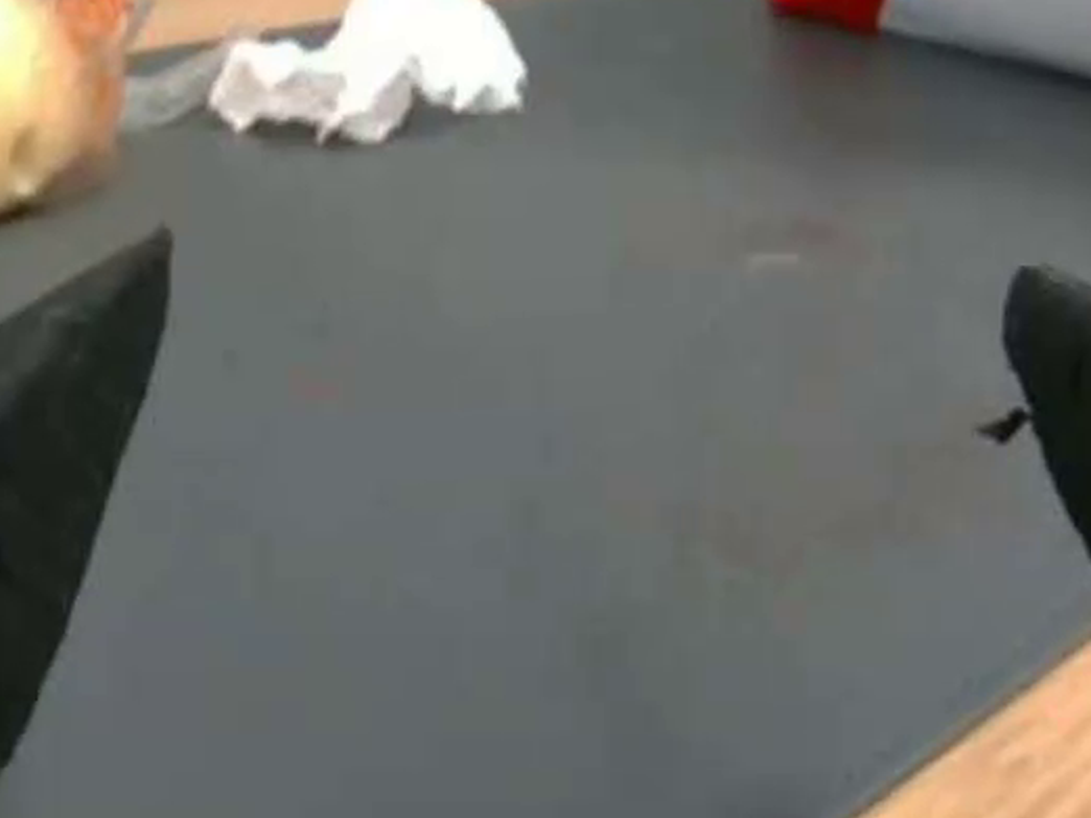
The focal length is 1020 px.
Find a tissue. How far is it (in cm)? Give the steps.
Pixel: (419, 34)
Edges: (211, 93), (502, 23)
Size in the image = sqrt((502 - 211)^2 + (93 - 23)^2) = 299 px
Physical size: about 10.6 cm
Depth = focal length * physical size / size in the image = 1020 * 10.6 / 299 = 36.2 cm
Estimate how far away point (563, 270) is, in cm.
26.7
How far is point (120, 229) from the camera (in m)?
0.290
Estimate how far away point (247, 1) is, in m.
0.527
